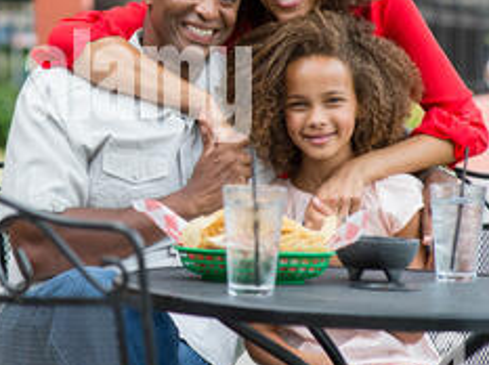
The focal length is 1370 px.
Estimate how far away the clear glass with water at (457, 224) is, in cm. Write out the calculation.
Endpoints: (456, 179), (459, 280)
Physical size ≈ 21.1 cm
Size in the image = √((459 - 456)² + (280 - 179)²) = 101 px
Depth = focal length × physical size / size in the image = 1370 × 21.1 / 101 = 286.2 cm
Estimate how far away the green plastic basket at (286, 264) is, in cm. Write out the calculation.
Endpoints: (180, 261), (328, 267)
Physical size ≈ 30.3 cm
Size in the image = √((328 - 180)² + (267 - 261)²) = 148 px
Depth = focal length × physical size / size in the image = 1370 × 30.3 / 148 = 280.5 cm
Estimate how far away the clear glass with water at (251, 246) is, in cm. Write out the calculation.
Endpoints: (254, 185), (254, 296)
Physical size ≈ 21.0 cm
Size in the image = 296 - 185 = 111 px
Depth = focal length × physical size / size in the image = 1370 × 21.0 / 111 = 259.2 cm
